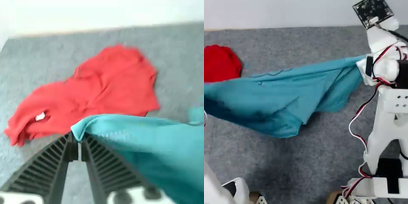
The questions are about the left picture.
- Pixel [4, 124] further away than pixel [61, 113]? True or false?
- true
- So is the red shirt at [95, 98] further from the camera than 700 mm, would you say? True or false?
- false
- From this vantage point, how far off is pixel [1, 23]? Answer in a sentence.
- It's about 556 mm away.
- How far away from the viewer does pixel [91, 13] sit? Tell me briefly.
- Roughly 475 mm from the viewpoint.
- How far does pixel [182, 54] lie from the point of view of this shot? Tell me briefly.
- Somewhere near 397 mm.
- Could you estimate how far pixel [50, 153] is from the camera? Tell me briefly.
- Estimated at 104 mm.
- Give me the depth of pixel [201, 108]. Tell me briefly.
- 336 mm, roughly.
